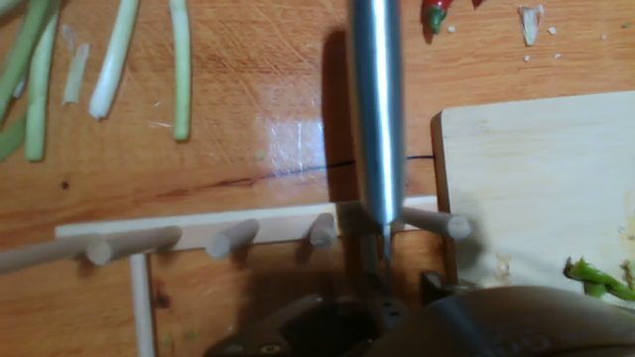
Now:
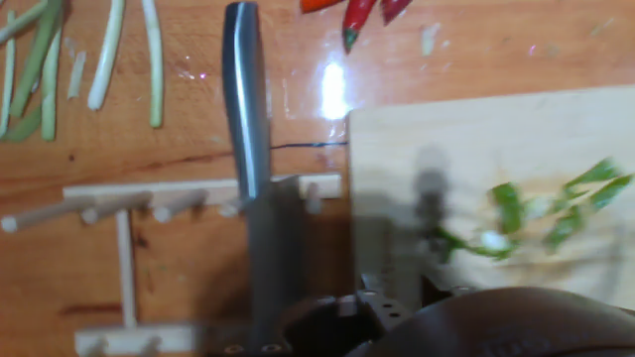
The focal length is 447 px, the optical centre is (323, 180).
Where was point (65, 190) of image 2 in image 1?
[59, 229]
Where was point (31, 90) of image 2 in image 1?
[13, 94]
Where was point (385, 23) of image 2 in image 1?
[475, 4]
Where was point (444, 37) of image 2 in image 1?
[548, 23]
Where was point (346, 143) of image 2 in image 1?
[434, 155]
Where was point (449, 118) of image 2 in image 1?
[570, 119]
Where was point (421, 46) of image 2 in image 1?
[522, 32]
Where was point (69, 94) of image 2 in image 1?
[65, 99]
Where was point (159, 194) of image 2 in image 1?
[189, 230]
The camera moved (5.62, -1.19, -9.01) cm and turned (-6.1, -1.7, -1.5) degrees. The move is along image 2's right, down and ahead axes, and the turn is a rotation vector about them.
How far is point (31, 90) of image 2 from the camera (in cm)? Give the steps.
In image 1: (13, 94)
Lens distortion: small
Corrected for the turn = (13, 94) rotated by (6.1, 1.7, 1.5) degrees = (27, 38)
Parallax in y = 38 - 90 = -52 px
Pixels from centre = 38 - 180 = -142 px
Depth = (focal length * move down - pixels from centre * move ahead) / parallax = (447 * (-1.19) - (-142) * (-9.01)) / (-52) = (-531.93 - 1279.42) / (-52) = -1811.35 / (-52) = 34.8 cm
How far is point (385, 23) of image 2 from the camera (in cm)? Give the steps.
In image 1: (475, 4)
Lens distortion: small
Corrected for the turn = (475, 4) rotated by (6.1, 1.7, 1.5) degrees = (503, -51)
Parallax in x = 503 - 385 = 118 px
Pixels from centre = 503 - 323 = 180 px
Depth = (focal length * move right - pixels from centre * move ahead) / parallax = (447 * 5.62 - 180 * (-9.01)) / 118 = (2512.14 - (-1621.8)) / 118 = 4133.94 / 118 = 35.0 cm
